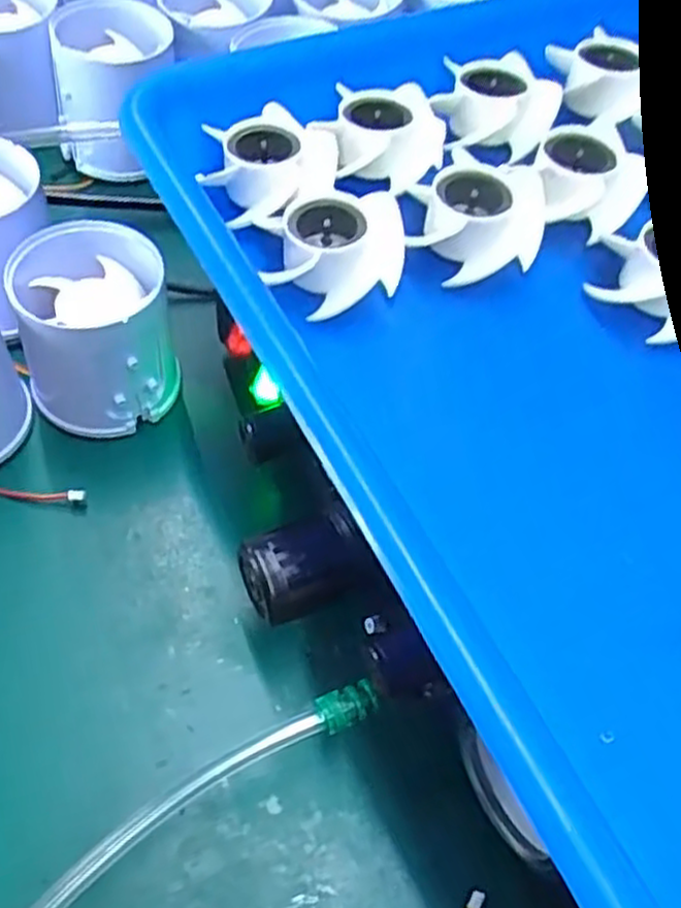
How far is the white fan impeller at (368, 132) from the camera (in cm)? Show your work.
Edge pixels: (308, 126), (446, 126)
Real span ≈ 4.6 cm
Apparent span = 446 − 308 = 138 px
Focal length ≈ 780 px
Distance from the camera = focal length × real span / apparent span = 780 × 4.6 / 138 = 26.0 cm
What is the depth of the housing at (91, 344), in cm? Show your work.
Edge pixels: (91, 220), (91, 438)
Real span ≈ 7.8 cm
Apparent span = 438 − 220 = 218 px
Distance from the camera = focal length × real span / apparent span = 780 × 7.8 / 218 = 27.9 cm
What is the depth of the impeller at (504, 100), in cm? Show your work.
Edge pixels: (430, 103), (561, 103)
Real span ≈ 4.5 cm
Apparent span = 561 − 430 = 131 px
Distance from the camera = focal length × real span / apparent span = 780 × 4.5 / 131 = 26.8 cm
